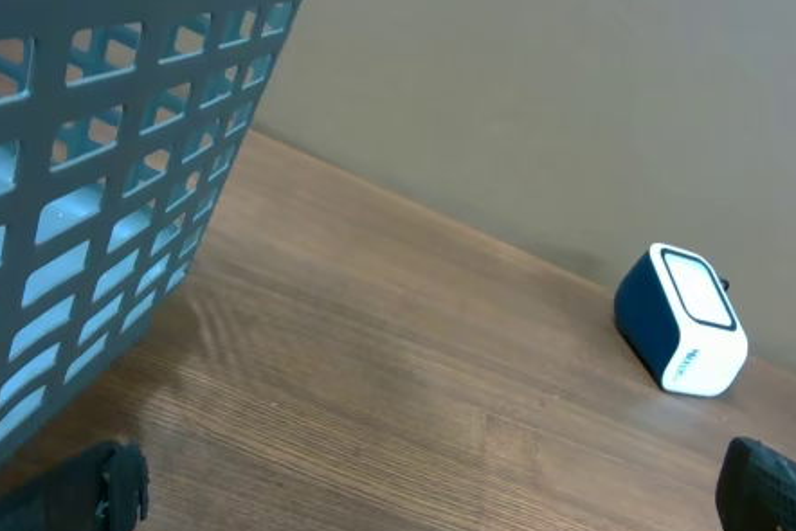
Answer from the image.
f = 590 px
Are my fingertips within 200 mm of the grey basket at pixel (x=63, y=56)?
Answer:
yes
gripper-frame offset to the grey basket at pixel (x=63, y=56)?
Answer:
left: 74 mm, then up: 58 mm, then forward: 54 mm
